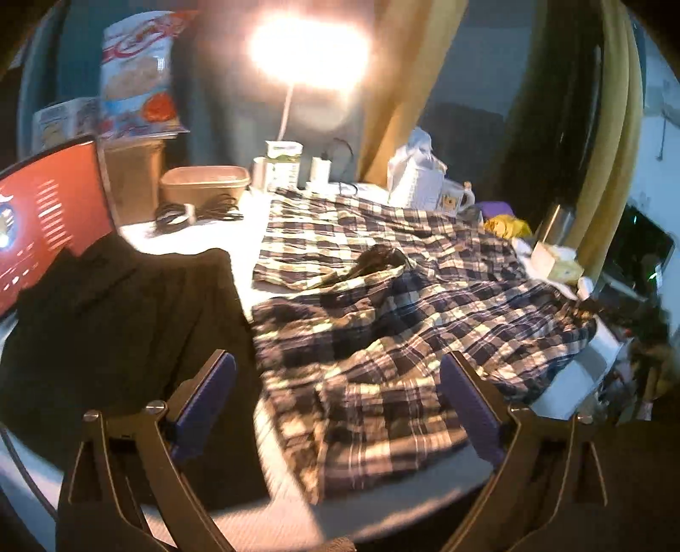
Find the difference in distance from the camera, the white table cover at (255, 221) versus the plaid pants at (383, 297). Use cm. 14.2
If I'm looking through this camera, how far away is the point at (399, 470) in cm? 15.1
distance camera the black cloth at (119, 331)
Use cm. 16.8
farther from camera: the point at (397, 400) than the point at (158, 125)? No.
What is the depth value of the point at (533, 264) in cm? 49.4
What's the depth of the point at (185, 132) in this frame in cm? 38.1
